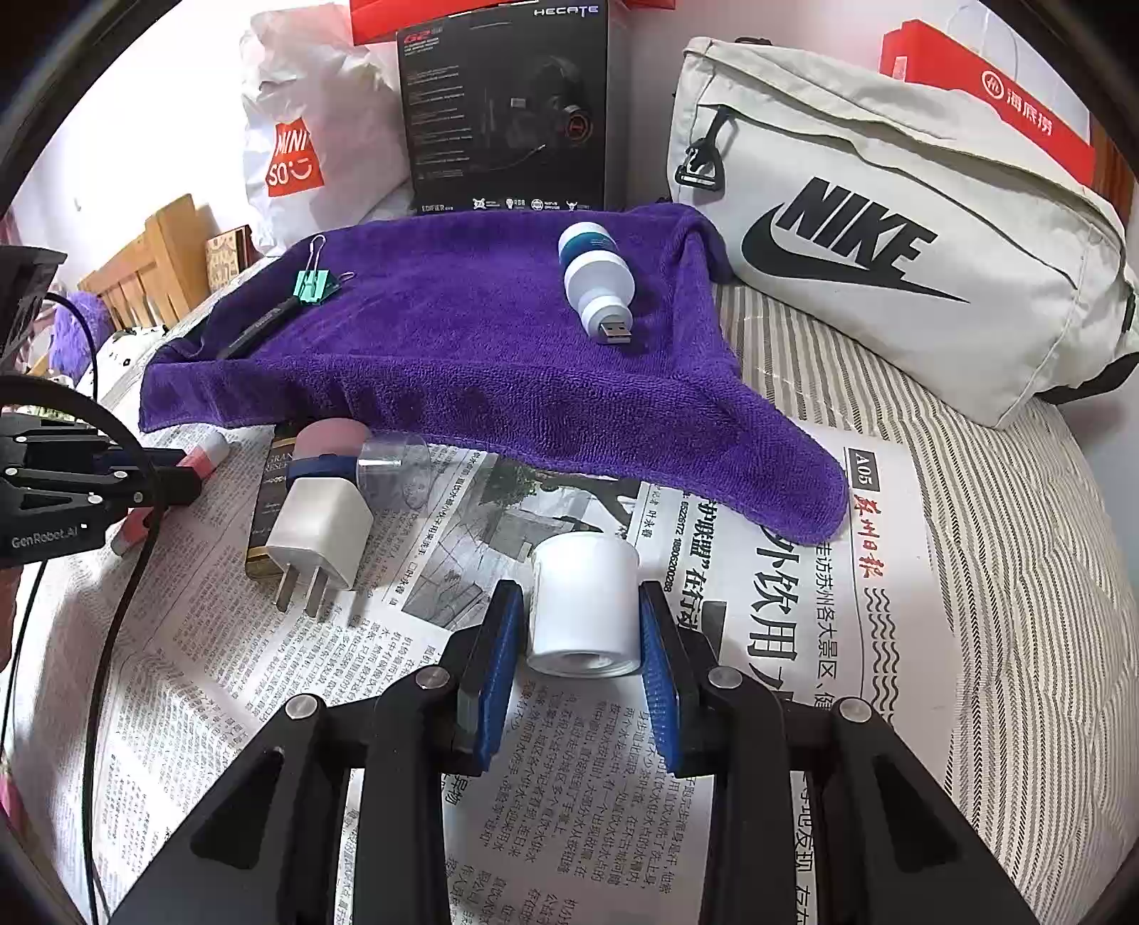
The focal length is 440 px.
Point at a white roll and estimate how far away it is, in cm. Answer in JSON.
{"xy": [585, 605], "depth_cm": 10.1}
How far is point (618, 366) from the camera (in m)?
0.194
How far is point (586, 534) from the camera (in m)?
0.114
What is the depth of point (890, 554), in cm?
12.6
